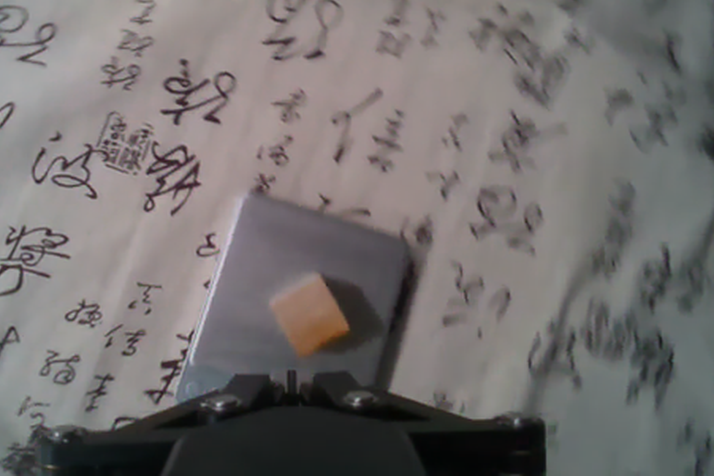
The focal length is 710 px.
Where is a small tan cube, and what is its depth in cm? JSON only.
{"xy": [306, 309], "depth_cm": 37.1}
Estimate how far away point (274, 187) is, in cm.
41.7
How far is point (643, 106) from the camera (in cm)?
42.5
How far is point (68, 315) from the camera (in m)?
0.40
